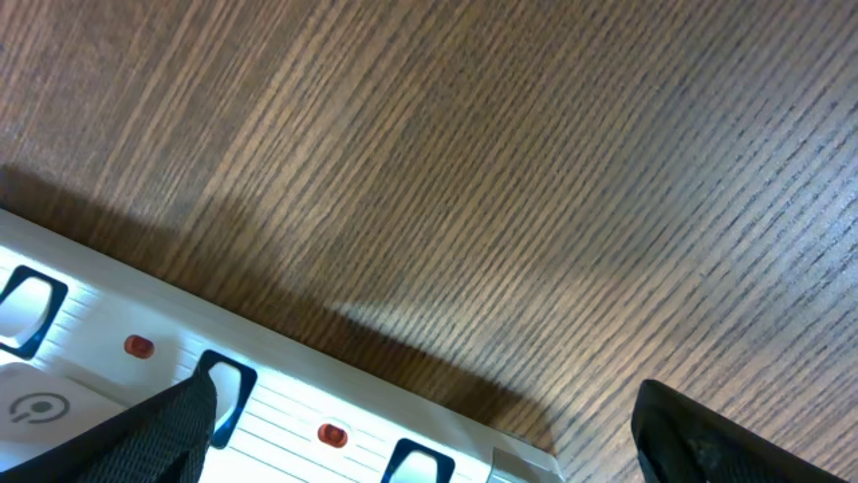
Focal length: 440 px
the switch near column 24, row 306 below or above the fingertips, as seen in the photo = above
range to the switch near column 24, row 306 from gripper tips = 106 millimeters
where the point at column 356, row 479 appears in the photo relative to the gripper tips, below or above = below
